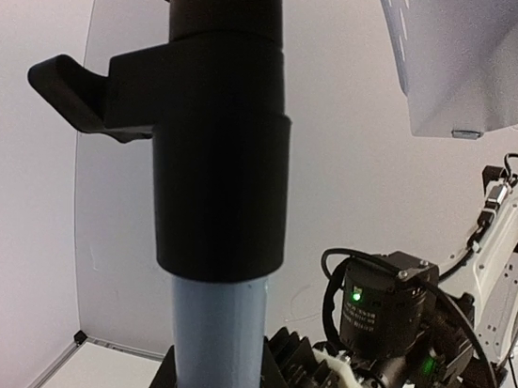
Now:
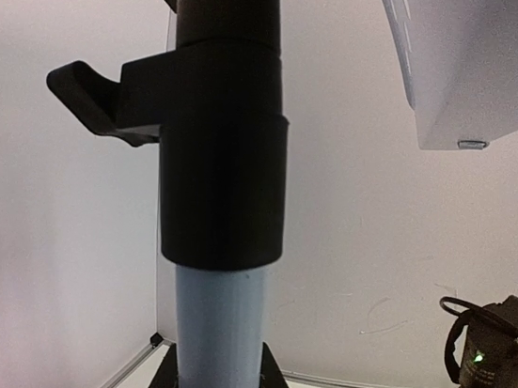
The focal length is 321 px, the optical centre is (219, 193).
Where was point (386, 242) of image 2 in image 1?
[304, 229]
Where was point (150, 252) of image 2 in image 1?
[68, 246]
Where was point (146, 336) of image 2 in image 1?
[69, 335]
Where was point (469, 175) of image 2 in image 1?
[387, 161]
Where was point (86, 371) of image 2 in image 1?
[8, 373]
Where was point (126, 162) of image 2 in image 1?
[38, 152]
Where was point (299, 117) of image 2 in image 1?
hidden
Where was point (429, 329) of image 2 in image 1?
hidden
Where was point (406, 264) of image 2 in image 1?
hidden
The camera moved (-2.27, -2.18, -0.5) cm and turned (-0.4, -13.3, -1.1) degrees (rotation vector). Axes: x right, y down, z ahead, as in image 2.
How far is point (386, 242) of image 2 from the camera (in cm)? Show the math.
In image 1: (304, 229)
Lens distortion: too large to triangulate
Estimated depth: about 51.1 cm
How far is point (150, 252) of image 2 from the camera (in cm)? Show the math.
In image 1: (68, 246)
Lens distortion: too large to triangulate
Estimated depth: about 65.2 cm
